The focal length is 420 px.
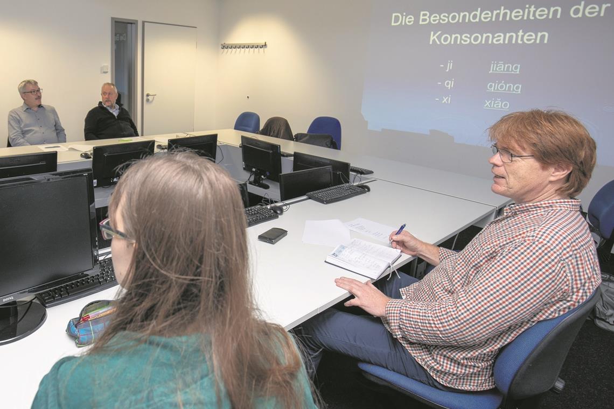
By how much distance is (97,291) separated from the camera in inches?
54.2

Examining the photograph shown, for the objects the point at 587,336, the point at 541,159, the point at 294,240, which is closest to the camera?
the point at 541,159

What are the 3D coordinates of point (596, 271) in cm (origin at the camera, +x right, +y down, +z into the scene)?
(82, 19, 118)

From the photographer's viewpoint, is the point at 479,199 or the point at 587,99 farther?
the point at 587,99

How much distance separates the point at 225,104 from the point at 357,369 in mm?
6679

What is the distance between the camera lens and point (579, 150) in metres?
1.30

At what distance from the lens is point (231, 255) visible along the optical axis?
0.63 meters

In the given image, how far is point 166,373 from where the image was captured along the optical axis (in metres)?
0.57

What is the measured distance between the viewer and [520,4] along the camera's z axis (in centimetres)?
422

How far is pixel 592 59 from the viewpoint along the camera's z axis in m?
3.85

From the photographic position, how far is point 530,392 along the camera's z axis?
4.00ft

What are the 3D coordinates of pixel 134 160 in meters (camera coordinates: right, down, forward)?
(-0.30, -0.08, 0.74)

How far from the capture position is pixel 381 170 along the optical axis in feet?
11.7

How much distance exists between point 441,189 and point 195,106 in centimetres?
554

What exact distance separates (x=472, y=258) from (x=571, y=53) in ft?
11.8

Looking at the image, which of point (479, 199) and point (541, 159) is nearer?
point (541, 159)

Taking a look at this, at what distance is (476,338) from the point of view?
48.8 inches

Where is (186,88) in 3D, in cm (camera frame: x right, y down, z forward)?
(-207, -199, 719)

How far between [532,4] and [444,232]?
3276 mm

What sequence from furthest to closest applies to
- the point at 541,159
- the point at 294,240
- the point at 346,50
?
the point at 346,50 → the point at 294,240 → the point at 541,159

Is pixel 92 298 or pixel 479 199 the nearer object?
pixel 92 298

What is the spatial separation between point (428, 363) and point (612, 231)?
1915 mm

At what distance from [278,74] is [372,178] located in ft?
12.9
